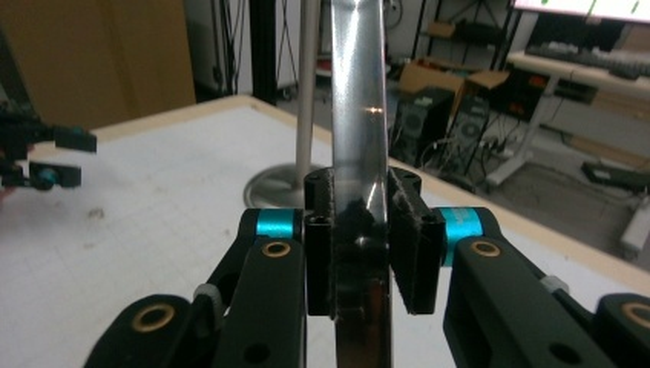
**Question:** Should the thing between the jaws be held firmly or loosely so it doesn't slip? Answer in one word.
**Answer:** Firmly

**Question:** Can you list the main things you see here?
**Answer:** A black gripper holding a shiny metal strip, a white-topped table, a metal stand with a round base, another gripper, cardboard, and computer equipment.

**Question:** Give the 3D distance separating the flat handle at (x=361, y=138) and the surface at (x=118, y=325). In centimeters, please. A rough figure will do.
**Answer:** 7

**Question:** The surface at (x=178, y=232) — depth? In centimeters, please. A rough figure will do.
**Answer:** 37

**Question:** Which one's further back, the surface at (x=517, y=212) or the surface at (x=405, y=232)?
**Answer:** surface at (x=517, y=212)

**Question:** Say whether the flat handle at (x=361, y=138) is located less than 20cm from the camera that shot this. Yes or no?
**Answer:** yes

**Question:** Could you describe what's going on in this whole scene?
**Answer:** A black gripper with blue bands is holding a shiny, flat metal piece upright over a white tabletop with a light wooden edge. A metal pole on a round base stands behind it, and part of another dark gripper shows at the left. The background looks like a cluttered workspace, with cardboard, cables, computer gear and a desk.

